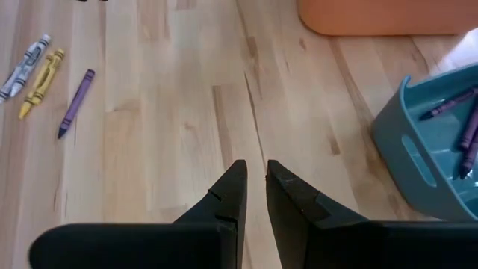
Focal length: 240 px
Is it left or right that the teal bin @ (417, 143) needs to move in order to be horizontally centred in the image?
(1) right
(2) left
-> 2
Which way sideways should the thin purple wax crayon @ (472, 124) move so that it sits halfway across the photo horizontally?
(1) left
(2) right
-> 1
